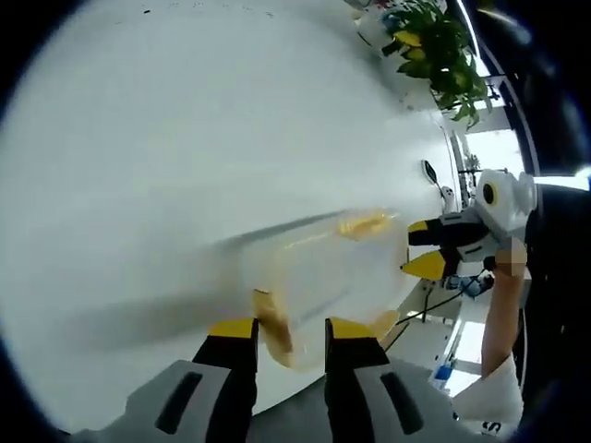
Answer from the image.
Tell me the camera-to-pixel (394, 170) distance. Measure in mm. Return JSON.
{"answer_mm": 329}
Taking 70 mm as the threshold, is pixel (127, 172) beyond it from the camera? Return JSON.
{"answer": true}
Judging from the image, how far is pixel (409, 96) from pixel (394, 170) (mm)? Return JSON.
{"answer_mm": 261}
